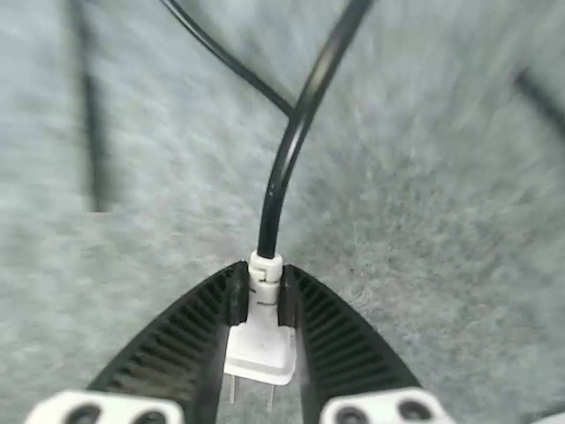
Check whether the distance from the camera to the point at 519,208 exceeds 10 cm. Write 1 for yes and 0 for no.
1
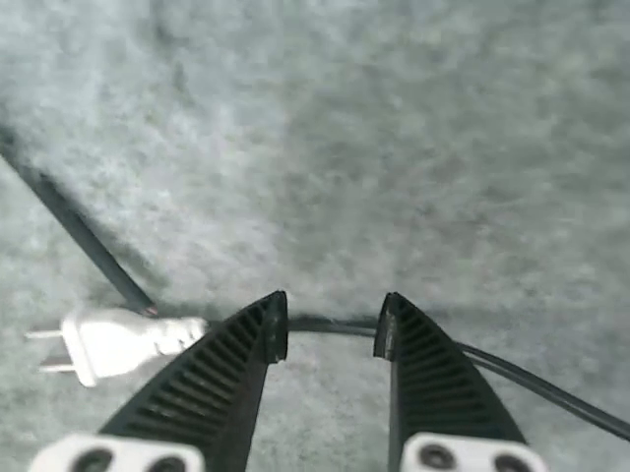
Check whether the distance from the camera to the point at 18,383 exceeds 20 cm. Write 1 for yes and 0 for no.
0
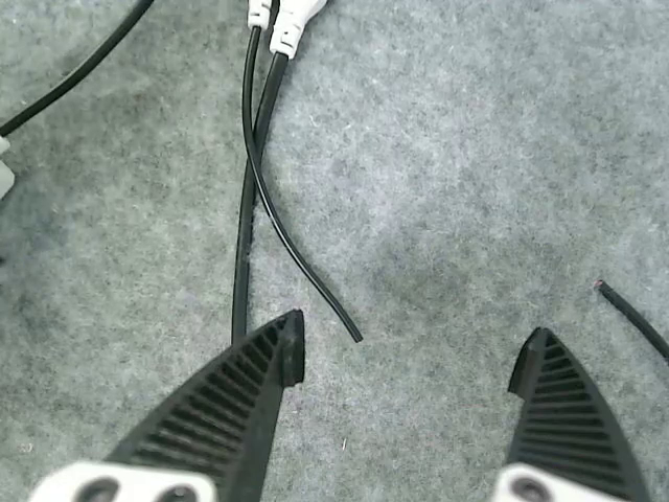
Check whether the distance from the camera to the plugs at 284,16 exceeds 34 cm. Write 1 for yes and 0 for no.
0
